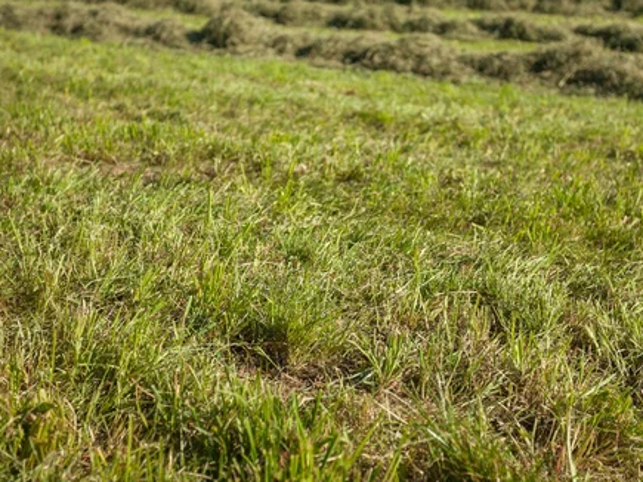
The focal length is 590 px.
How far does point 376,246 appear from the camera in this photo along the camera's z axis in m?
3.03

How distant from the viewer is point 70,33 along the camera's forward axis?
1990 cm

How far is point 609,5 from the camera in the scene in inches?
990

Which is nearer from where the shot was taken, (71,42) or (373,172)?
(373,172)

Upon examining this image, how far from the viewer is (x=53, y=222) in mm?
2965

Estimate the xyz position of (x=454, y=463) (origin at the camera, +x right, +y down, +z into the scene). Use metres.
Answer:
(0.34, 0.57, 1.52)

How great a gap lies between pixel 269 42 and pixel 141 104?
13322 millimetres

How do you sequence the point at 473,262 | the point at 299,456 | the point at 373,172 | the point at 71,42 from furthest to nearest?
the point at 71,42
the point at 373,172
the point at 473,262
the point at 299,456

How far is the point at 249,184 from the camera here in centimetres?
374

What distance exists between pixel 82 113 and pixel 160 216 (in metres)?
3.06

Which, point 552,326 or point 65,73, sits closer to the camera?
point 552,326

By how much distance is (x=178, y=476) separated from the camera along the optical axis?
57.9 inches

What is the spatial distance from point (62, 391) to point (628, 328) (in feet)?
6.64

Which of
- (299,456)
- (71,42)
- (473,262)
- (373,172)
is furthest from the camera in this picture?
(71,42)

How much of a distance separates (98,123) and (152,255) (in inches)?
109

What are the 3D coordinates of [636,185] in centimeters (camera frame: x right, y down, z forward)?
(225, -40, 415)

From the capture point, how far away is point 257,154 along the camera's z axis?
441 cm

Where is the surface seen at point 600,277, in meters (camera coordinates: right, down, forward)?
(1.30, 0.17, 2.72)

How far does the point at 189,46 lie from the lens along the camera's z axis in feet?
61.3

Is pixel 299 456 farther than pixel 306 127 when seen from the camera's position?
No

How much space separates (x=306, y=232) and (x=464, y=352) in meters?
1.12

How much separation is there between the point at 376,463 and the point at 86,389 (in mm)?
882

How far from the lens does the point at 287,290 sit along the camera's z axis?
2.34m
